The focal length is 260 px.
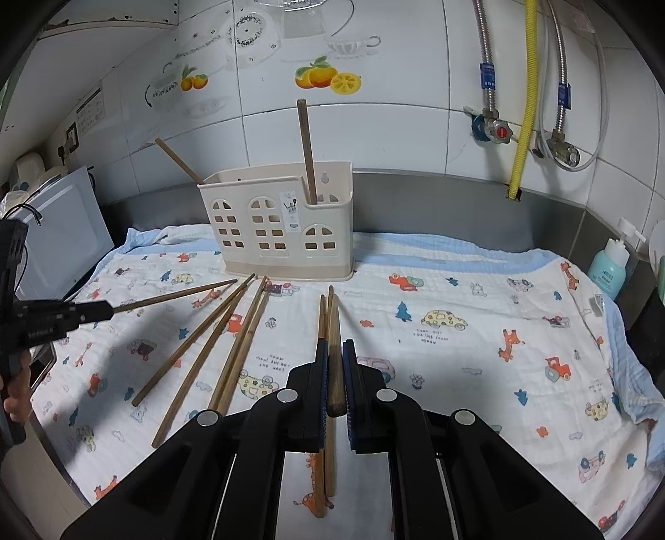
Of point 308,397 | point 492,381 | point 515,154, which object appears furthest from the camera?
point 515,154

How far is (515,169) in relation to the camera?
0.305 m

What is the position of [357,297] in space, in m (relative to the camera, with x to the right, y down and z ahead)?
(0.031, 0.018, 0.312)

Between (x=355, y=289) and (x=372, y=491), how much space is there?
23.3 cm

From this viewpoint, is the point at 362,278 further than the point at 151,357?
Yes

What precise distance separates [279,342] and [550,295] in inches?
15.12

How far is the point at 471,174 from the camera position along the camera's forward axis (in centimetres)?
34.5

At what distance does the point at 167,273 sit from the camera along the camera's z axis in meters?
0.379

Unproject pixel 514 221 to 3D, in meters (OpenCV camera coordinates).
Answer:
(0.314, -0.105, 0.349)

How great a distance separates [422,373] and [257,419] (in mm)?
195

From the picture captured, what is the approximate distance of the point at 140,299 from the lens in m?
0.331

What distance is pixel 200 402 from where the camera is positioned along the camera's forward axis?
0.205 meters

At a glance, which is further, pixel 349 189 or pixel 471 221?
pixel 471 221

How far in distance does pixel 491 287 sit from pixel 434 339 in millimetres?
137

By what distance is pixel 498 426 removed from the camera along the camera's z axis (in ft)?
0.537

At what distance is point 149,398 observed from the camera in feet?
0.663

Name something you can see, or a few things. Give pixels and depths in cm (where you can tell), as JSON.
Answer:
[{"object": "white appliance", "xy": [62, 231]}, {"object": "teal bottle", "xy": [608, 269]}, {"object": "steel backsplash", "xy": [457, 200], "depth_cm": 35.4}, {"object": "cartoon-printed cloth", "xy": [478, 332], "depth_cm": 25.0}, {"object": "yellow hose", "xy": [532, 95]}]

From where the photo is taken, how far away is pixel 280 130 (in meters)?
0.359
